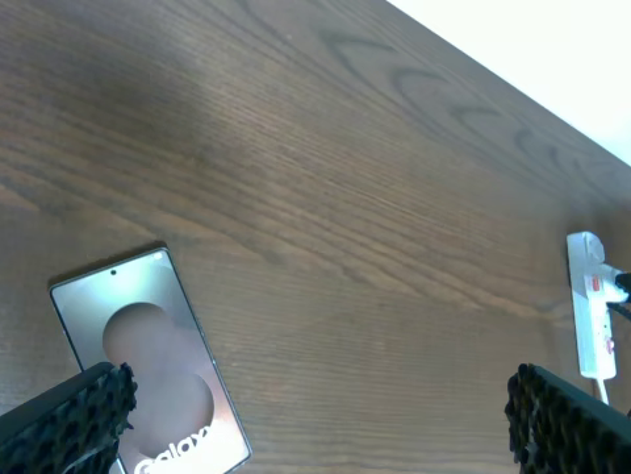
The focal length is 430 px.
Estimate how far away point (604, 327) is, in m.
0.596
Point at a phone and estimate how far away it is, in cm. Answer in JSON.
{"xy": [129, 323], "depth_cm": 27.7}
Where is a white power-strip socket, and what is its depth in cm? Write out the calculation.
Position in the image: (597, 291)
Opposite edges: (593, 234), (608, 378)
Size in pixels = √((608 − 593)² + (378 − 234)²) = 145 px
Real size ≈ 20.2 cm
Depth = focal length × real size ÷ size in pixels = 430 × 20.2 ÷ 145 = 59.9 cm
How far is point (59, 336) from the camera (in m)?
0.262
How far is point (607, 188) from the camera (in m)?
0.766
